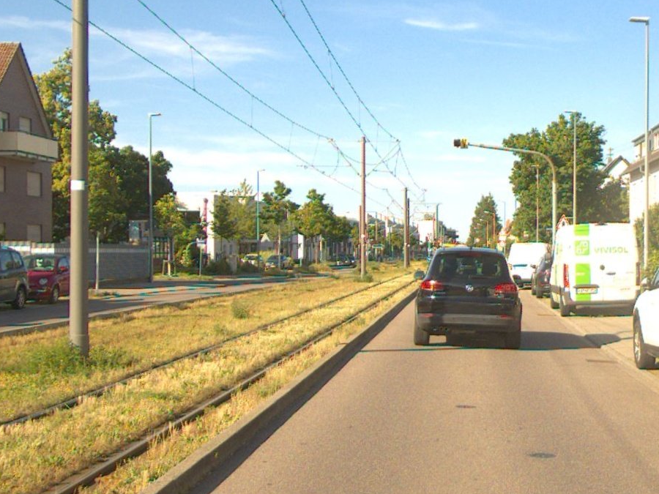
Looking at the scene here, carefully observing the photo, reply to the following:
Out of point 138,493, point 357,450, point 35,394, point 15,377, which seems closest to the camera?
point 138,493

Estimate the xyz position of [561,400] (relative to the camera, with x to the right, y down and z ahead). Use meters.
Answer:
(2.54, 1.61, 12.75)

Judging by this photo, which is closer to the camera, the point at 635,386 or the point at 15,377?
the point at 635,386

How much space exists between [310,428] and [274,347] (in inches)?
337

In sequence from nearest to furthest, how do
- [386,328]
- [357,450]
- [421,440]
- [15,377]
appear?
[357,450] < [421,440] < [15,377] < [386,328]

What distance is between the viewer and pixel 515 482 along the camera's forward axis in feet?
26.7

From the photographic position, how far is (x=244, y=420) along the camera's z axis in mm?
10763

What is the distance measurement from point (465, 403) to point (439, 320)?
6.74 m

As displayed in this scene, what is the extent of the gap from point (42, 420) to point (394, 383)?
15.2ft

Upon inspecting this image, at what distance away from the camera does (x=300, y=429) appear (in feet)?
34.2

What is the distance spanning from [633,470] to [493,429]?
222 cm

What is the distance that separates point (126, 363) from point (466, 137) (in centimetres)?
3113

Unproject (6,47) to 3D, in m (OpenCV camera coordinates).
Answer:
(-16.68, -9.88, 64.29)

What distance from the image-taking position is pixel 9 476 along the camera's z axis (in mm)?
8491

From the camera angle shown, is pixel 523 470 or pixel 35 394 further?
pixel 35 394

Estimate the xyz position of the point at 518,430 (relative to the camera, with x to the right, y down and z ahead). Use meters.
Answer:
(1.68, 1.57, 10.45)

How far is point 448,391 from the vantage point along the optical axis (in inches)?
533

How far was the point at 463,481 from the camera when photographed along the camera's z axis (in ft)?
26.4

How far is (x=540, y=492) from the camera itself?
773 centimetres

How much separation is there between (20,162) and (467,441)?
5790 centimetres

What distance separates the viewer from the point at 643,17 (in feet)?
122

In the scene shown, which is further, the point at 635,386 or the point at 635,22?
the point at 635,22

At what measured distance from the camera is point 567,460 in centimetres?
895
